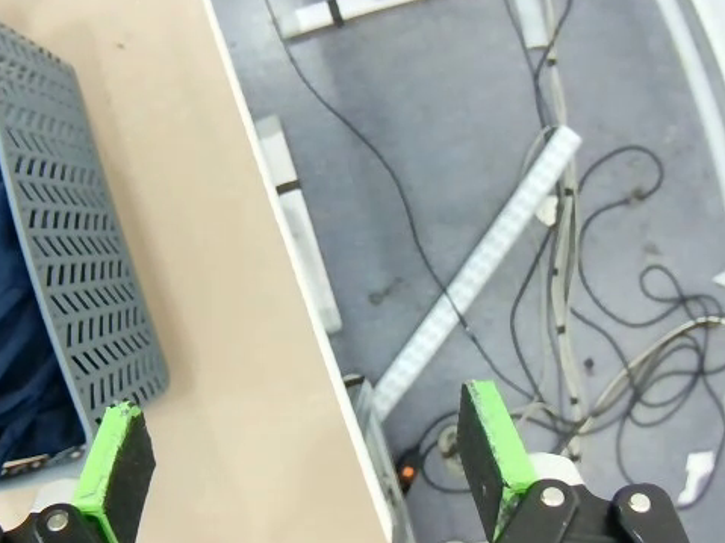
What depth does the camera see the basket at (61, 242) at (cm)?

28.8 cm.

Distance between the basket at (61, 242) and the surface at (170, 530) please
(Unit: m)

0.248 m.

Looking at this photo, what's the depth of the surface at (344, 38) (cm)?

124.8 cm.

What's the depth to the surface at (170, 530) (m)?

0.390 m.

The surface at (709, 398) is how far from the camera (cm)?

120.8 cm.

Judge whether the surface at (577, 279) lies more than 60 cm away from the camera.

Yes.

